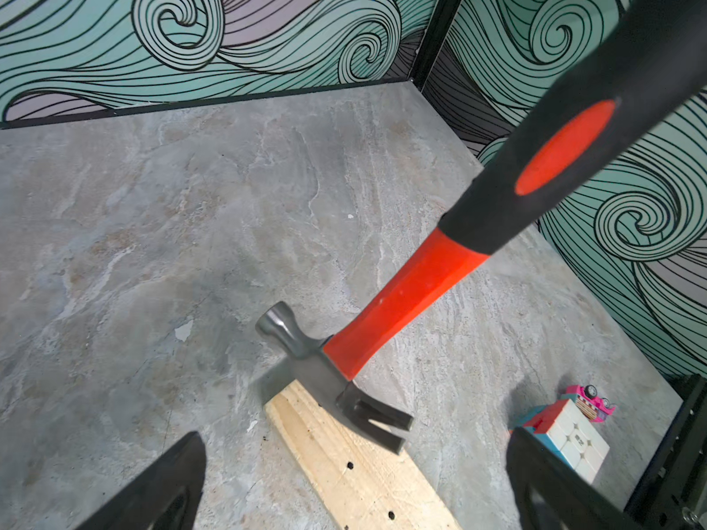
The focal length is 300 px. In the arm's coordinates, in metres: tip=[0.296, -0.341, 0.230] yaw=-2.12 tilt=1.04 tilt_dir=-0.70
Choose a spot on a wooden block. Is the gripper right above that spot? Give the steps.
Wooden block: at (371, 492)
Where the gripper would land: (300, 455)
Error right in the image ≈ 0.062 m
Error up in the image ≈ -0.024 m
Image right, in the arm's axes = (cos(yaw), sin(yaw)) = (cos(-2.12), sin(-2.12)) = (-0.522, -0.853)
Image up, in the arm's axes = (-sin(yaw), cos(yaw)) = (0.853, -0.522)
Move = error right * image right + error up * image up = 0.062 * (-0.522, -0.853) + (-0.024) * (0.853, -0.522) = (-0.053, -0.040) m
Goal = tip + move = (0.296, -0.341) + (-0.053, -0.040) = (0.243, -0.381) m
Length of the move = sqrt((-0.053)^2 + (-0.040)^2) = 0.066 m
Lined up (within 0.02 m)? 0.066 >= 0.02, so no
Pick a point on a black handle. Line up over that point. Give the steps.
Black handle: at (674, 41)
Where the gripper would land: (300, 455)
Error right in the image ≈ 0.056 m
Error up in the image ≈ 0.074 m
Image right, in the arm's axes = (cos(yaw), sin(yaw)) = (cos(-2.12), sin(-2.12)) = (-0.522, -0.853)
Image up, in the arm's axes = (-sin(yaw), cos(yaw)) = (0.853, -0.522)
Move = error right * image right + error up * image up = 0.056 * (-0.522, -0.853) + 0.074 * (0.853, -0.522) = (0.034, -0.086) m
Goal = tip + move = (0.296, -0.341) + (0.034, -0.086) = (0.330, -0.427) m
Length of the move = sqrt(0.034^2 + (-0.086)^2) = 0.092 m
Lined up already (within 0.02 m)? 0.092 >= 0.02, so no
